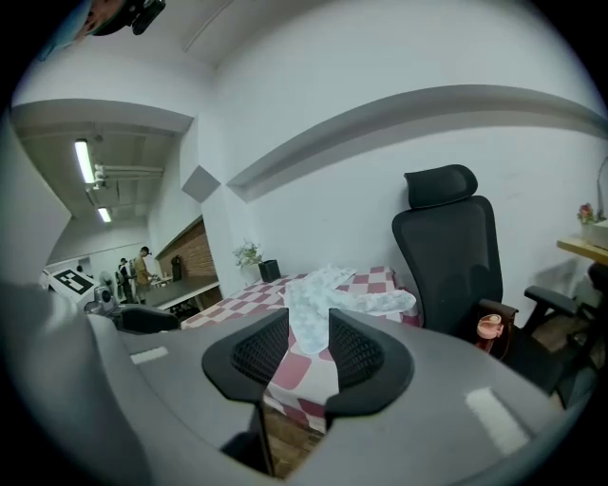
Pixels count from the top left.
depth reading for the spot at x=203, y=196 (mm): 1035
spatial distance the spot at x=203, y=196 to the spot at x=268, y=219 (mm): 639
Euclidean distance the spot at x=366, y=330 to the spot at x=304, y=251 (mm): 814
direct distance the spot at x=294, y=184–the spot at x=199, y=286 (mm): 1439
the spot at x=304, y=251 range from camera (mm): 884
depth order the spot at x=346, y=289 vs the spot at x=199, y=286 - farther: spot at x=199, y=286
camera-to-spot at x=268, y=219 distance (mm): 985
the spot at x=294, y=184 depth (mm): 847
